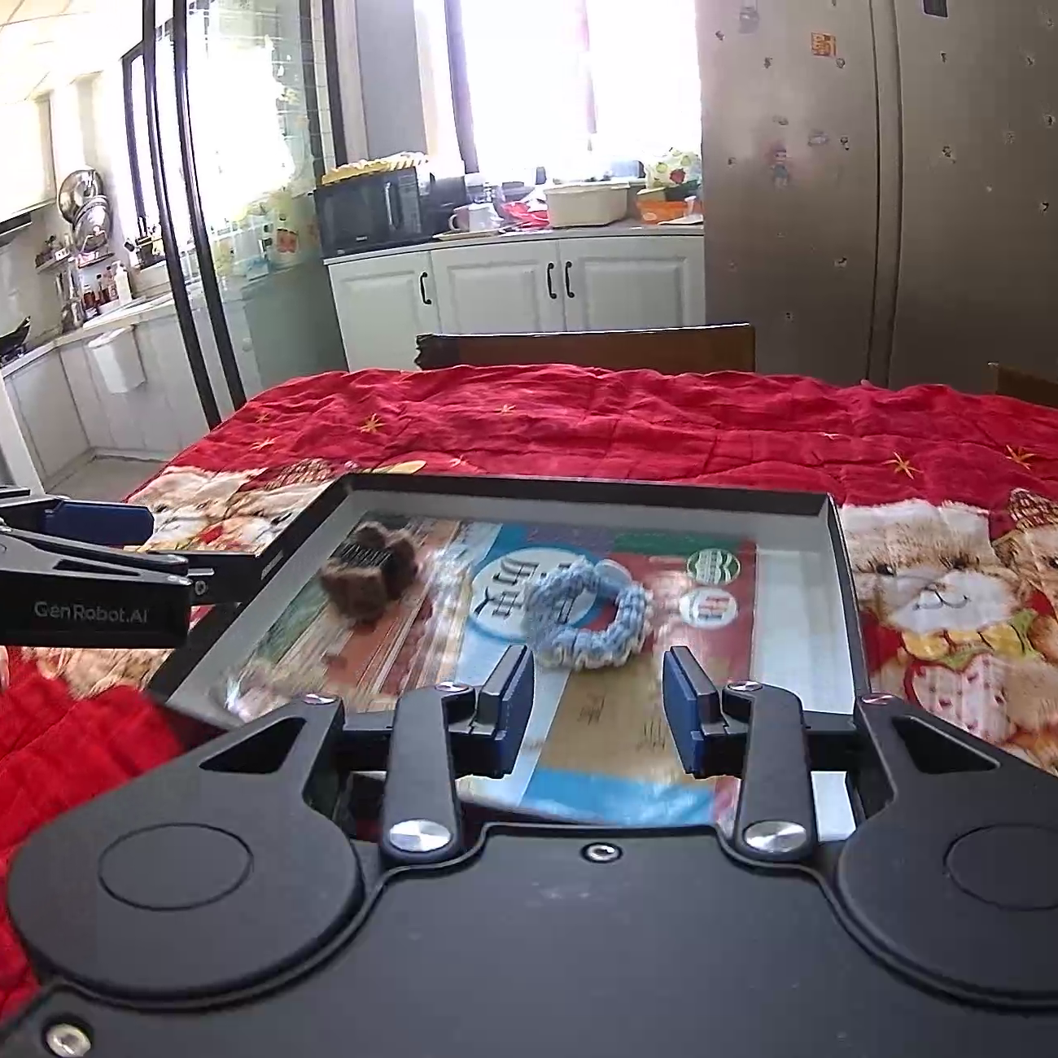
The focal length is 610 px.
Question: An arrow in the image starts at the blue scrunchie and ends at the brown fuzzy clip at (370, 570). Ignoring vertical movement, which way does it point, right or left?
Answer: left

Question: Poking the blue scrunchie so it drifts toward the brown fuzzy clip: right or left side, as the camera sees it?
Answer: right

